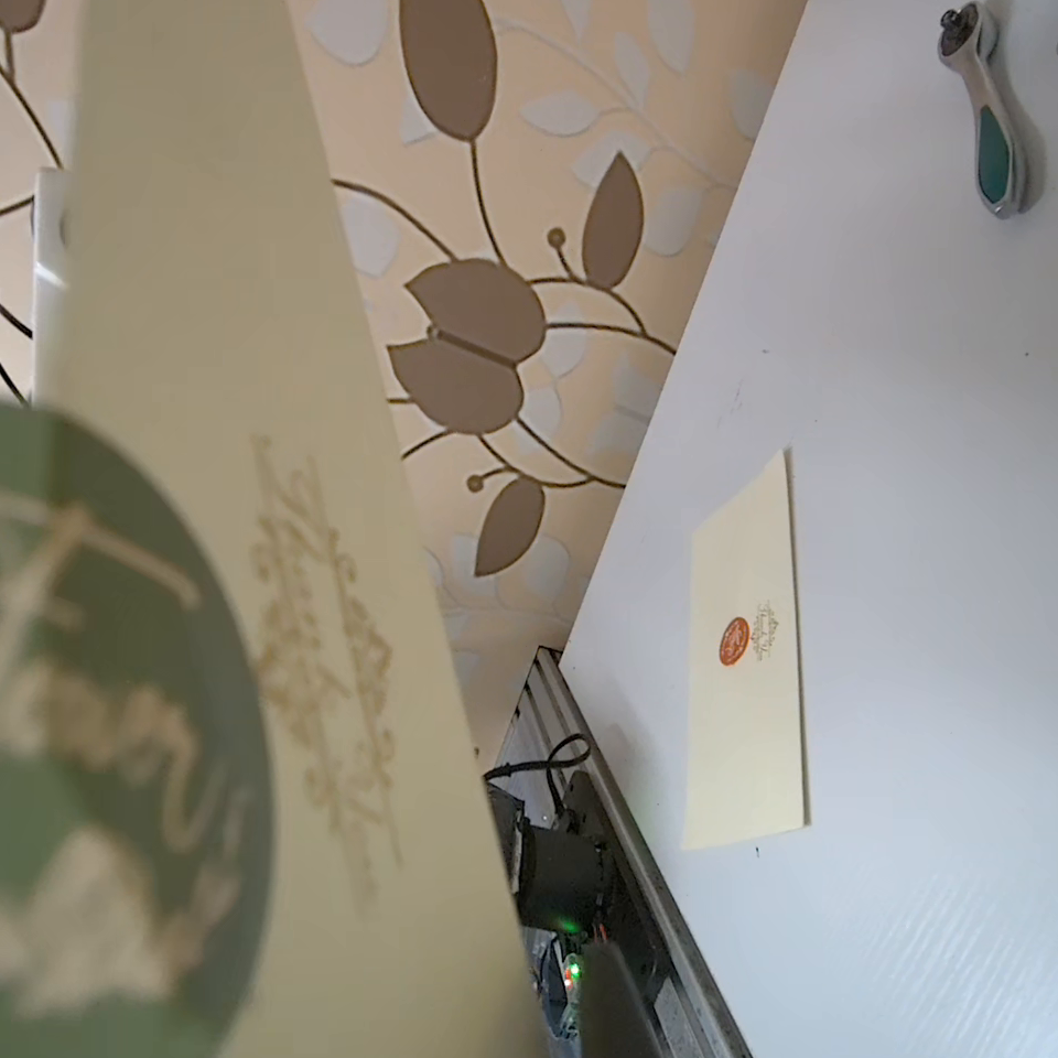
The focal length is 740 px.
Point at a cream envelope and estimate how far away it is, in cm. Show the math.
Position in the image: (743, 598)
Edge pixels: (745, 488), (745, 839)
Apparent size = 839 - 488 = 351 px
Real size ~ 21.3 cm
Depth = focal length * real size / apparent size = 740 * 21.3 / 351 = 44.9 cm
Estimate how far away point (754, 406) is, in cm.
52.3
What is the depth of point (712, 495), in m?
0.548
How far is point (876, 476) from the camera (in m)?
0.381
